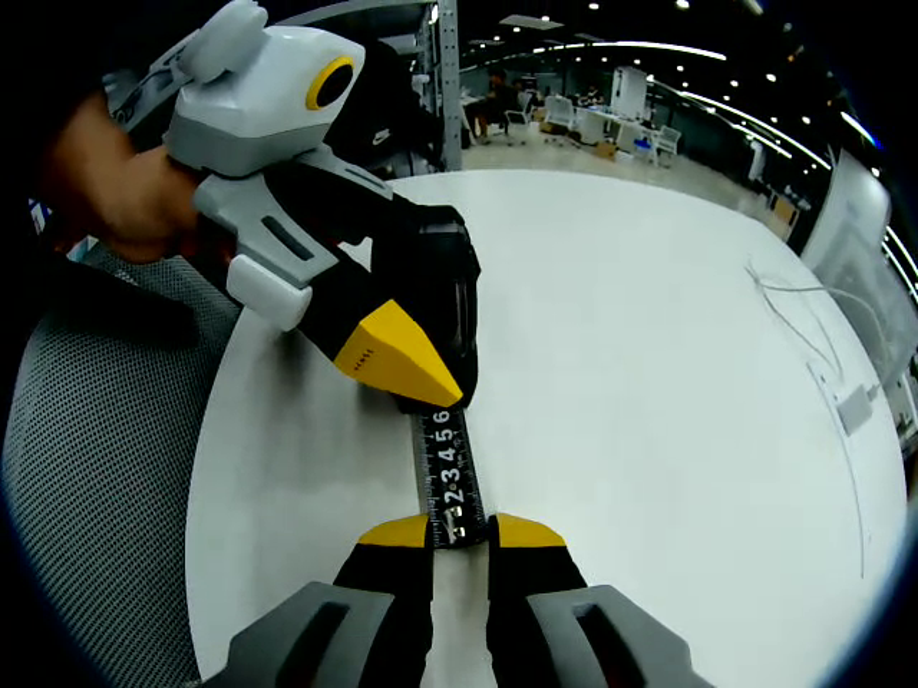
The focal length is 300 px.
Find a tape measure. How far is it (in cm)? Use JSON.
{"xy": [448, 479], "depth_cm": 12.5}
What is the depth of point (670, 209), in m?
0.353
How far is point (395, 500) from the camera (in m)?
0.132
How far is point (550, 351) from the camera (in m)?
0.182
